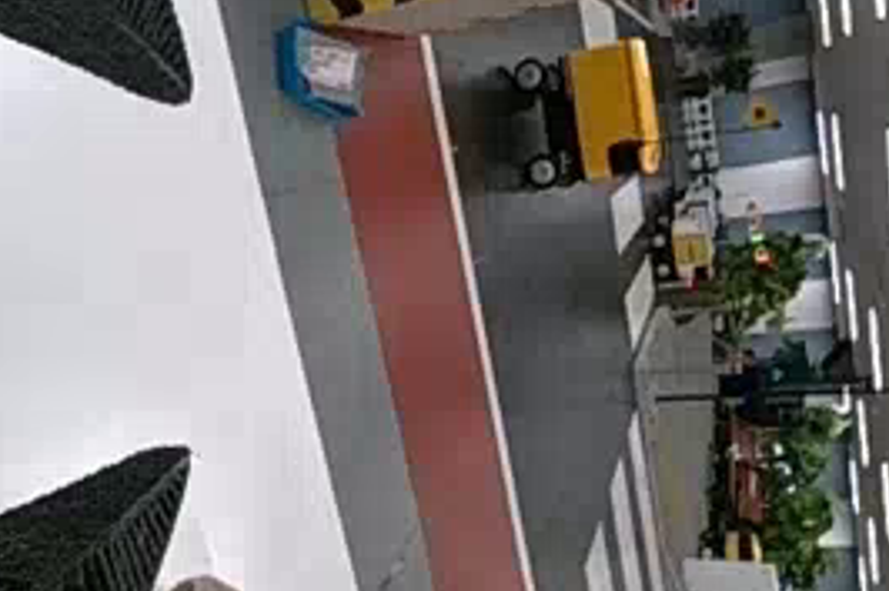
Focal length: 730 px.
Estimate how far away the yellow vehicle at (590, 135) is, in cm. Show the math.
Actual size ~ 69.1 cm
Edges: (578, 54), (597, 180)
Size in pixels = sqrt((597 - 578)**2 + (180 - 54)**2) = 127 px
Depth = focal length * actual size / size in pixels = 730 * 69.1 / 127 = 397.2 cm
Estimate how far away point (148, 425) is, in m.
0.465
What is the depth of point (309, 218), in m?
2.088
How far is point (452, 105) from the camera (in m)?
3.264
